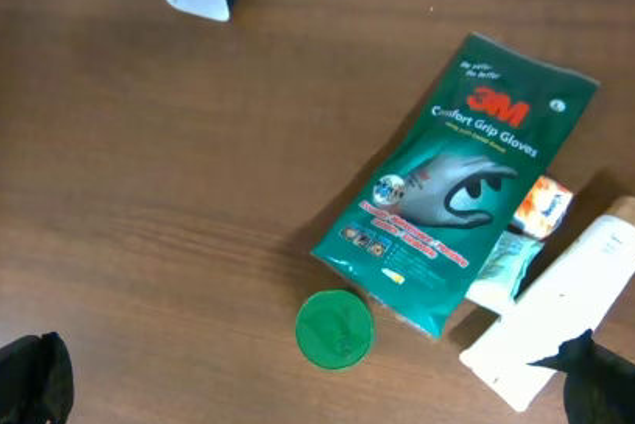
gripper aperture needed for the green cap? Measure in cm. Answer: Maybe 6.3 centimetres.
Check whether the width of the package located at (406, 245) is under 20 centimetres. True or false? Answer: true
